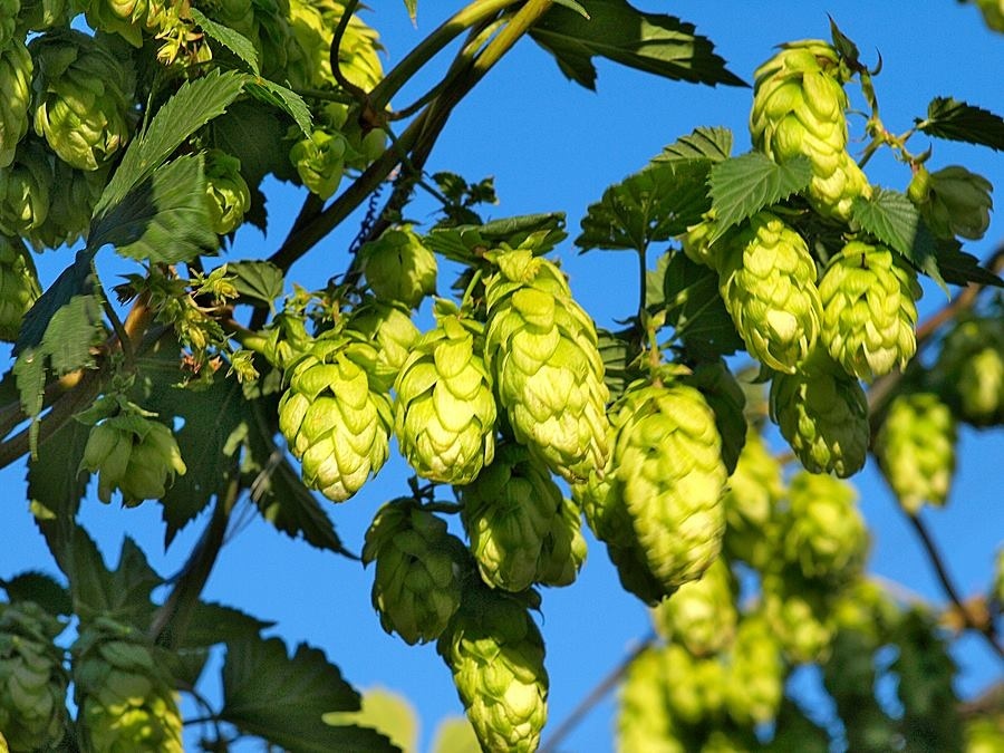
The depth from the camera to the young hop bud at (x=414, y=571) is 45.9 cm.
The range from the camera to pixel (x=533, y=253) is 44.4 cm.
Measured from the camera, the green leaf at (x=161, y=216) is 40.7 cm away.
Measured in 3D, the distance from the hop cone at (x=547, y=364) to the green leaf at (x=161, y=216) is 7.6 cm.
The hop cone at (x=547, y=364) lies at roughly 41.6 cm from the camera.
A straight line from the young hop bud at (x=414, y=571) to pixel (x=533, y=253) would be 7.0 cm long.
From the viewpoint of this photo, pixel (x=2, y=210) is 45.7 cm away.
